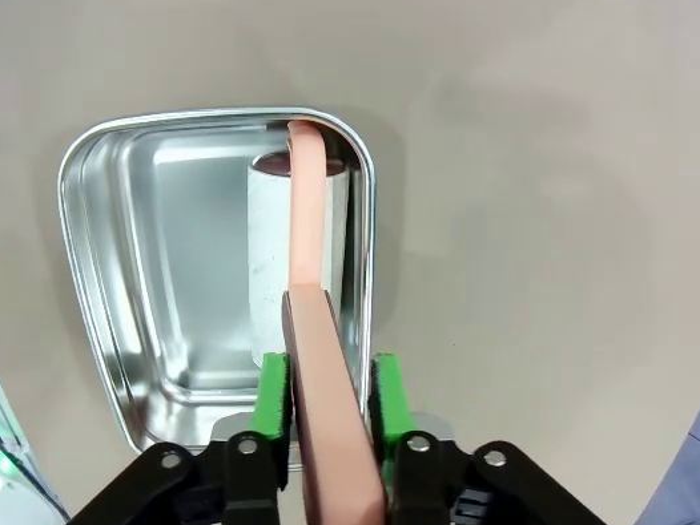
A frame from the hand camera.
Estimate depth: the pan at column 87, row 262. Answer in cm. Number only.
18.9
The surface at column 473, row 238 — depth? Answer in cm. Number only.
26.1
Check: the surface at column 44, row 323 nearer than 60 centimetres to camera?
Yep.
Give me the depth of the surface at column 687, row 48. Answer in cm. Number only.
22.5
Find the distance between the surface at column 517, row 489 and the camera. Answer in cm. Number only.
9.1
